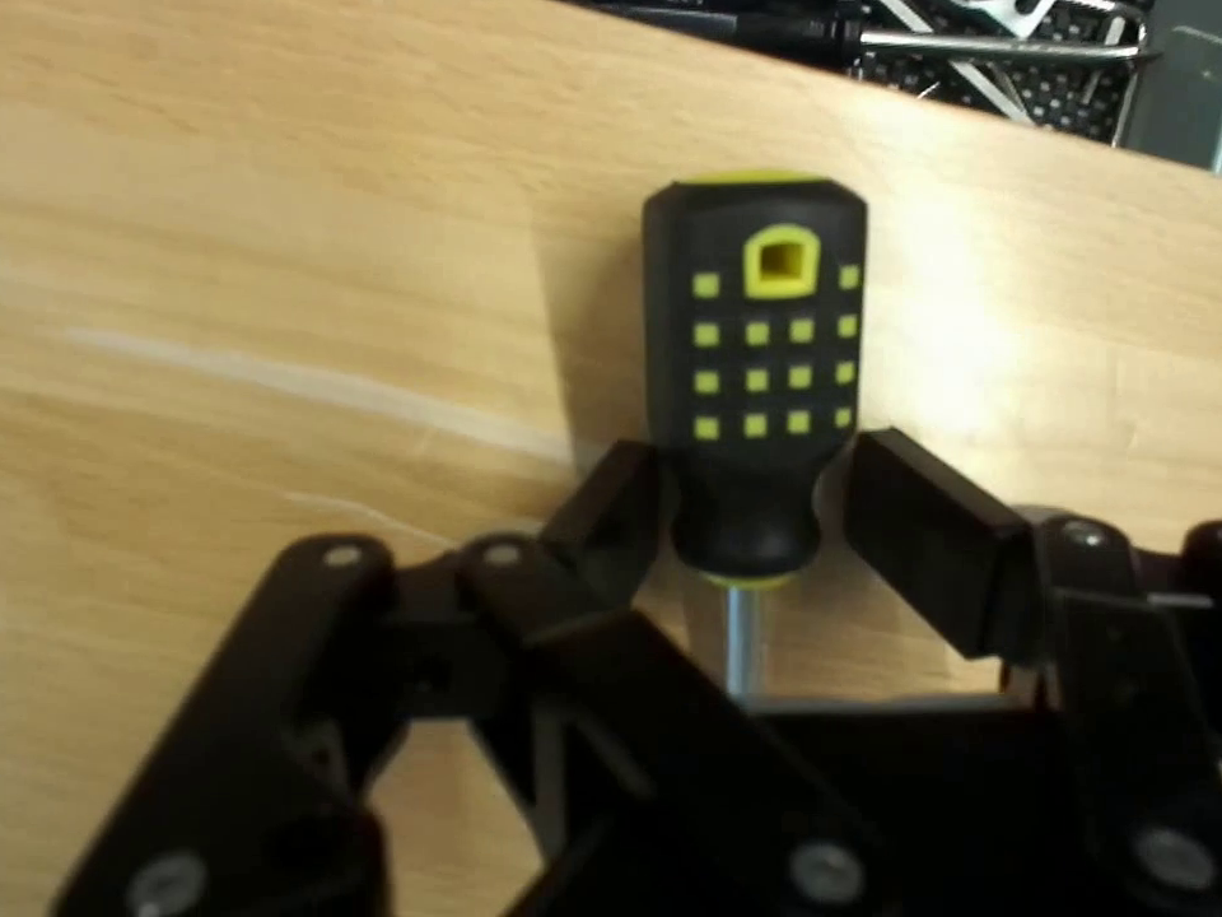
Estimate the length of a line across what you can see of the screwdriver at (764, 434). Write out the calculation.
Actual size ≈ 3.2 cm
Edge pixels: (652, 434), (852, 434)
Size in pixels = 852 − 652 = 200 px
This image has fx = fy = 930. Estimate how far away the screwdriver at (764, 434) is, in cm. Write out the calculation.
Distance from the camera = focal length × actual size ÷ size in pixels = 930 × 3.2 ÷ 200 = 14.9 cm
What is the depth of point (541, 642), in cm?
9.5
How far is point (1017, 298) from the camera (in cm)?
17.2
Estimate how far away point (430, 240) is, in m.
0.165
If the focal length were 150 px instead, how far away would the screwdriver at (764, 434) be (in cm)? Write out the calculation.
Distance from the camera = focal length × actual size ÷ size in pixels = 150 × 3.2 ÷ 200 = 2.4 cm
